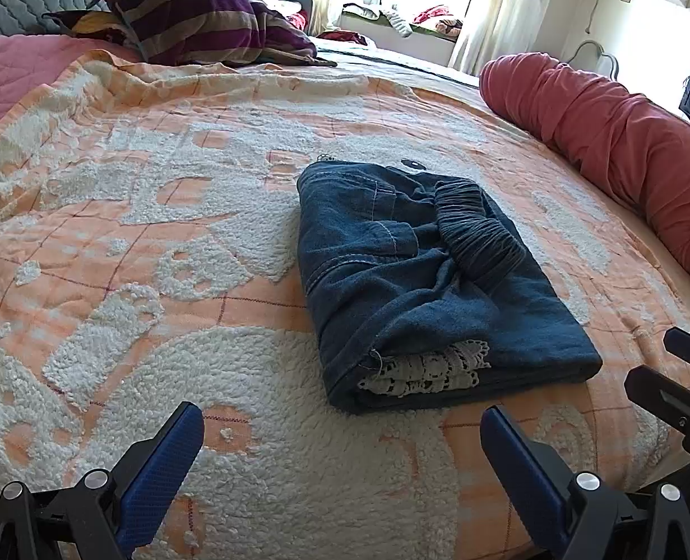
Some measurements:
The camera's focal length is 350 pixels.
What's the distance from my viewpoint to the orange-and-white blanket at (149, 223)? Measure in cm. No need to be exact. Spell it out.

Twenty-three centimetres

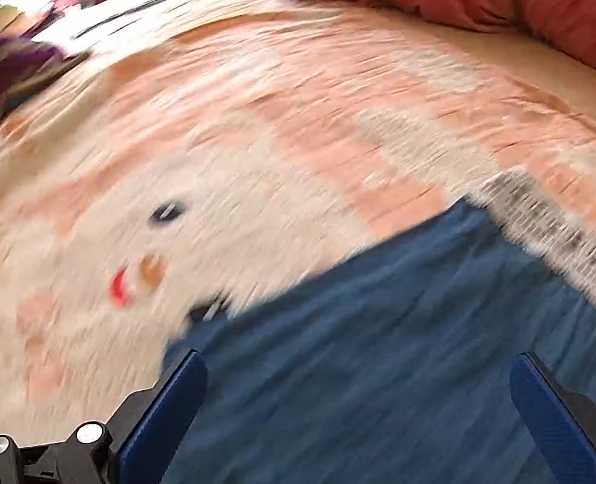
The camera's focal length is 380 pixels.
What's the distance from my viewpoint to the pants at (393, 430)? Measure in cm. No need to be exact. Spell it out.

Seventeen centimetres

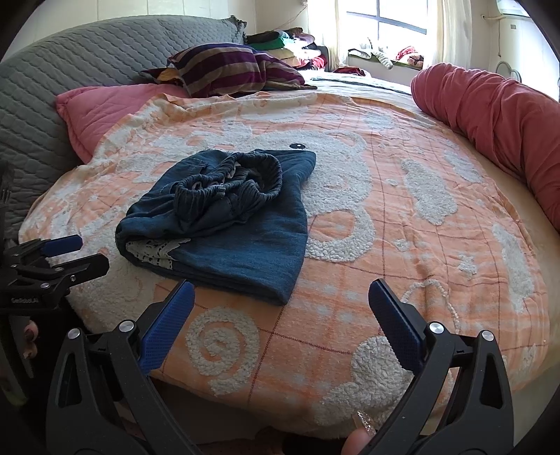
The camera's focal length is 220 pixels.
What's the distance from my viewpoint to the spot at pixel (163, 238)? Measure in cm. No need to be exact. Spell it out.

Eighteen centimetres

